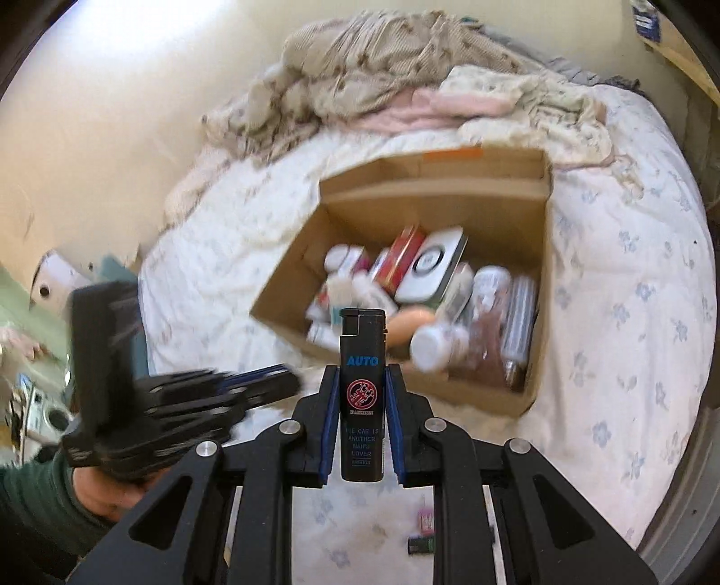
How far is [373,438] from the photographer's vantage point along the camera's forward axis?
0.105 metres

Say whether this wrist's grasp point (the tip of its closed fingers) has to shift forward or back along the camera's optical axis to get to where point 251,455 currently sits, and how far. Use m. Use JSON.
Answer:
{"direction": "back", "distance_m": 0.068}

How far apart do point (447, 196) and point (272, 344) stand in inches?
11.09

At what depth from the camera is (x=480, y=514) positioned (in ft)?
0.137

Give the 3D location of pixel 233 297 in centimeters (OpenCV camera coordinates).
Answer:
(-22.3, -0.8, 46.2)

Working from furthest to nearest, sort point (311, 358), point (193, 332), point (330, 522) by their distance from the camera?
point (193, 332), point (311, 358), point (330, 522)

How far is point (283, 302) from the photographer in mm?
315

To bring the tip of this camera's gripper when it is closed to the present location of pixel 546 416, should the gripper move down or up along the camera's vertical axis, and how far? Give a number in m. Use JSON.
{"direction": "down", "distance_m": 0.061}

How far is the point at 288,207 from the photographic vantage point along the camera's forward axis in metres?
0.537

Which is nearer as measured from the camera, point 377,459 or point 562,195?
point 377,459

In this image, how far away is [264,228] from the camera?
1.757 feet

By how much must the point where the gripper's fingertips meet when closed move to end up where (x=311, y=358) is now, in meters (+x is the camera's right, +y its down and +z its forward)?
(-0.055, 0.030, 0.188)

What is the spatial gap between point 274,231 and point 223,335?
0.724 feet

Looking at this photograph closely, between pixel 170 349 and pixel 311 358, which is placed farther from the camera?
pixel 170 349

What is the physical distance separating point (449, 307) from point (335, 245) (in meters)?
0.183

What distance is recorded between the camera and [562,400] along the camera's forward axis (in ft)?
0.592

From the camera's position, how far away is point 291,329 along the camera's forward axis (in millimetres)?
324

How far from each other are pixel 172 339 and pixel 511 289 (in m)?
0.604

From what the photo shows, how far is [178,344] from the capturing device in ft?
1.544

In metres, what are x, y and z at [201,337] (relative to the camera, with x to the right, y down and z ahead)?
(-0.285, 0.065, 0.446)

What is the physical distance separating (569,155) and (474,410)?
37.3 cm

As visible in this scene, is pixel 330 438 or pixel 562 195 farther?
pixel 562 195

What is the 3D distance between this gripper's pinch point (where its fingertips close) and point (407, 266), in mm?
177

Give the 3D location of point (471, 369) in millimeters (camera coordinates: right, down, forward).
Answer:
(95, 56, 211)

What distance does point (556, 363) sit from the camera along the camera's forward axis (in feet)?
0.649

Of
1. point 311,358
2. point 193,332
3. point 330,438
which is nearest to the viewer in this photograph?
point 330,438

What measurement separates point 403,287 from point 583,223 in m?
0.235
